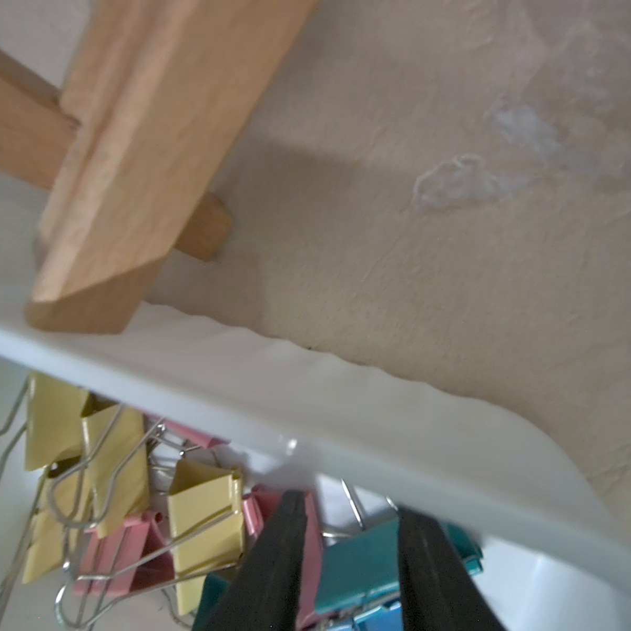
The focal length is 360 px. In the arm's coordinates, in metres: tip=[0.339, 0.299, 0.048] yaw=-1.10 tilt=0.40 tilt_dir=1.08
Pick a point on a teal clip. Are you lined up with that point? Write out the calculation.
Teal clip: pixel (360, 551)
Spot straight below the gripper: (375, 447)
Gap right in the picture ≈ -0.003 m
Gap up in the picture ≈ -0.033 m
Picture right, in the arm's axes = (cos(yaw), sin(yaw)) = (cos(-1.10), sin(-1.10)) = (0.454, -0.891)
Picture up, in the arm's axes = (-sin(yaw), cos(yaw)) = (0.891, 0.454)
Move = gap right * picture right + gap up * picture up = -0.003 * (0.454, -0.891) + (-0.033) * (0.891, 0.454) = (-0.031, -0.012) m
Target = tip + move = (0.339, 0.299) + (-0.031, -0.012) = (0.308, 0.287) m
Length of the move = sqrt((-0.031)^2 + (-0.012)^2) = 0.033 m
Lined up (within 0.02 m)? 0.033 >= 0.02, so no
